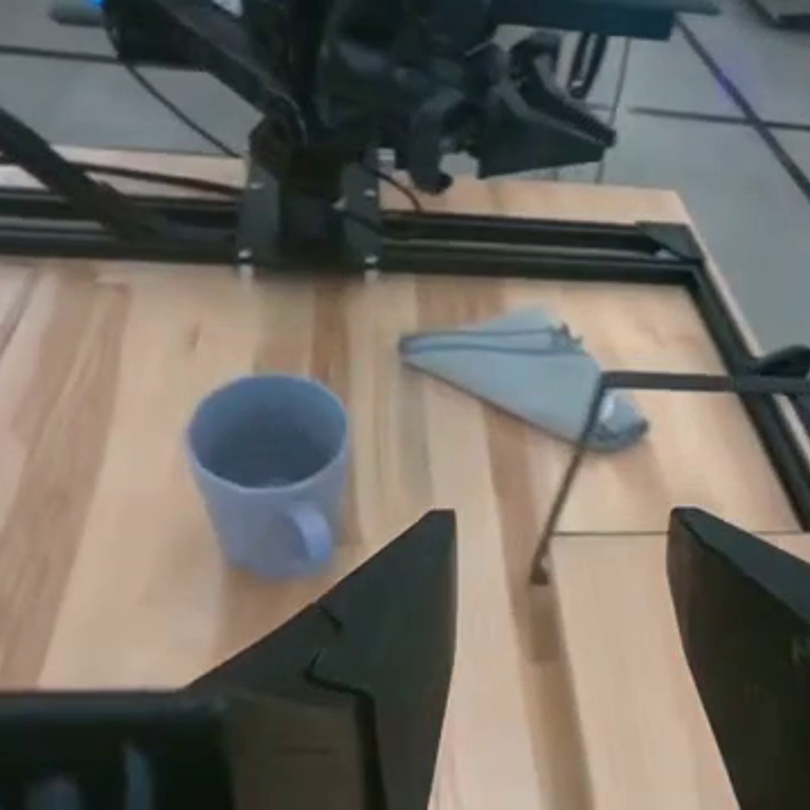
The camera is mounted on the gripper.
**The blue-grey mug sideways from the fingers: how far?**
Left by 15.1 centimetres.

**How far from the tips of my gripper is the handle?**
30.5 centimetres.

